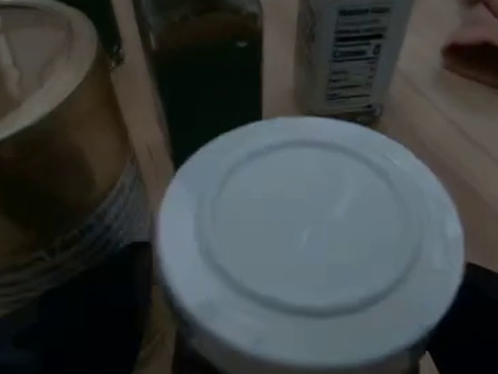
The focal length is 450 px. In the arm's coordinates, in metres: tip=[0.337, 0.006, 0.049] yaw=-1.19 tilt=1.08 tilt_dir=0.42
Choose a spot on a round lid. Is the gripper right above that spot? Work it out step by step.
Round lid: pixel (311, 247)
Going straight down, the gripper lands at: (287, 259)
Error right in the picture ~ 0.004 m
Error up in the picture ~ -0.015 m, ignoring height (the point only appears above the landing spot because of the viewpoint)
Picture right, in the arm's axes = (cos(yaw), sin(yaw)) = (cos(-1.19), sin(-1.19)) = (0.372, -0.928)
Picture up, in the arm's axes = (-sin(yaw), cos(yaw)) = (0.928, 0.372)
Move = error right * picture right + error up * picture up = 0.004 * (0.372, -0.928) + (-0.015) * (0.928, 0.372) = (-0.012, -0.009) m
New position = tip + move = (0.337, 0.006) + (-0.012, -0.009) = (0.325, -0.003) m
Distance to move = sqrt((-0.012)**2 + (-0.009)**2) = 0.015 m
Lined up (within 0.02 m)? 0.015 < 0.02, so yes
